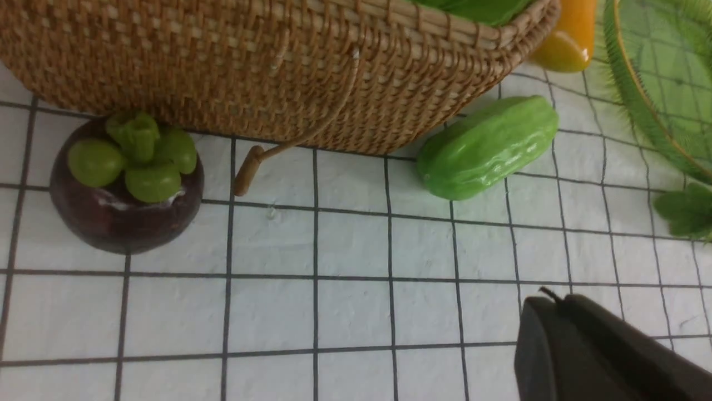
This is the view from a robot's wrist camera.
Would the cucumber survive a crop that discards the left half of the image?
Yes
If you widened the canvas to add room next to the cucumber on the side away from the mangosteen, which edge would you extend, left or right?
Right
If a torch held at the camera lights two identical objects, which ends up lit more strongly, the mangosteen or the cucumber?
The mangosteen
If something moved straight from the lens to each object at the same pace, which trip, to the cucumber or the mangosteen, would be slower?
The cucumber
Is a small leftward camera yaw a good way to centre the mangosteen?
Yes
